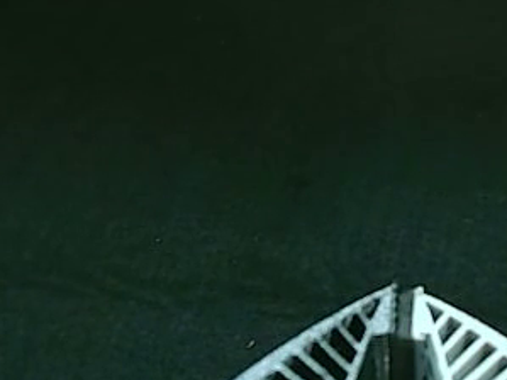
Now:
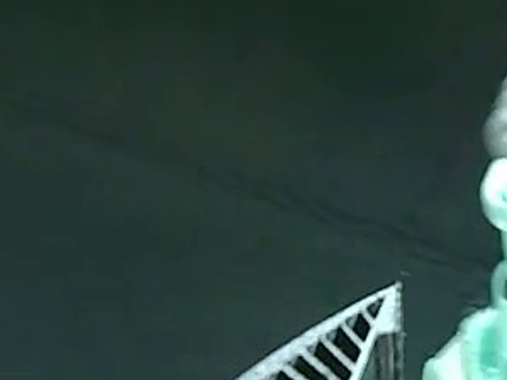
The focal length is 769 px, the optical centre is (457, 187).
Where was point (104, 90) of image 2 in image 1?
out of view
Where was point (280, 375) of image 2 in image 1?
on the gripper
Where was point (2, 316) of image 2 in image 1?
out of view
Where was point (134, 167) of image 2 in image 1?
out of view
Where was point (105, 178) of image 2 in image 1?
out of view
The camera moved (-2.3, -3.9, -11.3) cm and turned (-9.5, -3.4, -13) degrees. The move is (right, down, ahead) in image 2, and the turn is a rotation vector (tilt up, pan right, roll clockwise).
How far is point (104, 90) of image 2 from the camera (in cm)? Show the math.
In image 1: out of view, so can't triangulate
Depth by eye ≈ 46.6 cm
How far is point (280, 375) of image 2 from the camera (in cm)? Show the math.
In image 1: it moves with the camera, so can't triangulate
Depth by eye ≈ 11.0 cm
